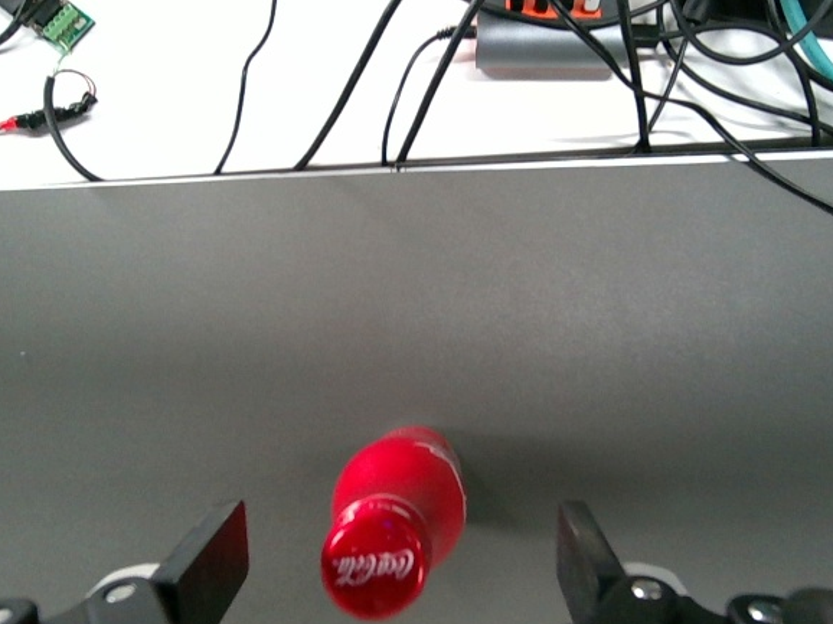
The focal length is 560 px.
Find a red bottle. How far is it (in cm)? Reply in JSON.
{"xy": [399, 495], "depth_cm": 19.4}
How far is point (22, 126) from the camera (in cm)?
37.6
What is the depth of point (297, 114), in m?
0.369
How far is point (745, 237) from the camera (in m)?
0.340
